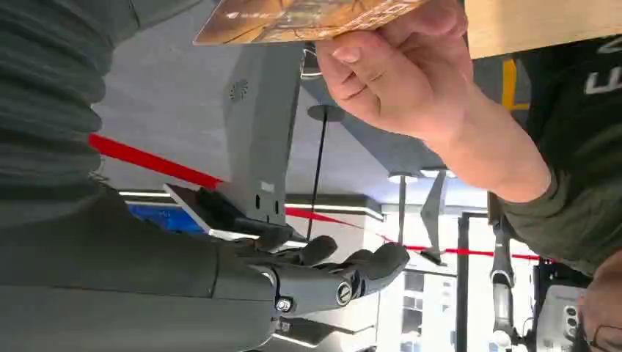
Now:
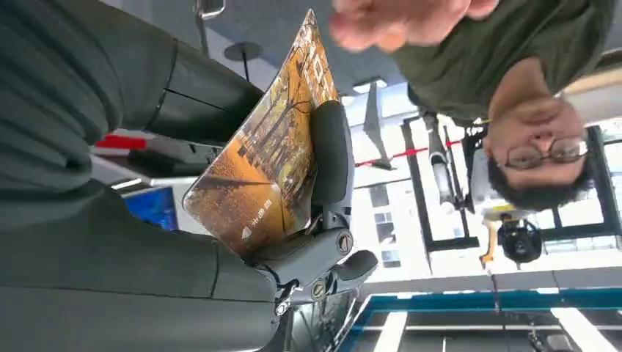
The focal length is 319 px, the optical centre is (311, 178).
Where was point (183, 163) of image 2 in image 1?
[244, 216]
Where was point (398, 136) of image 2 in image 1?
[454, 229]
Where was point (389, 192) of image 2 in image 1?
[426, 280]
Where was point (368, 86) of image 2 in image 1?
[436, 173]
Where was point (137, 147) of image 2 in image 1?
[206, 186]
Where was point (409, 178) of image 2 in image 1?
[454, 276]
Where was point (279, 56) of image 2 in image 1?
[358, 125]
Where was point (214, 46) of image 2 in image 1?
[301, 103]
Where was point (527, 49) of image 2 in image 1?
out of view
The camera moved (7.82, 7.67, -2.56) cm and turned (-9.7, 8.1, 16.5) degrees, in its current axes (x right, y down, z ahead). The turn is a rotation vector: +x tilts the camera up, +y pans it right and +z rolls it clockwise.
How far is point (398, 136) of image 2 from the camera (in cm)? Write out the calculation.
Same point in image 1: (454, 229)
Lens distortion: small
With the camera's turn undone = (454, 229) rotated by (9.7, -8.1, -16.5) degrees = (403, 140)
Disparity in x = 403 - 398 = 5 px, too small to triangulate
Depth by eye: about 553.9 cm
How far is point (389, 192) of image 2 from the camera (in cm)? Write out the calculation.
Same point in image 1: (426, 280)
Lens distortion: small
With the camera's turn undone = (426, 280) rotated by (9.7, -8.1, -16.5) degrees = (390, 193)
Disparity in x = 390 - 389 = 1 px, too small to triangulate
Depth by eye: about 560.9 cm
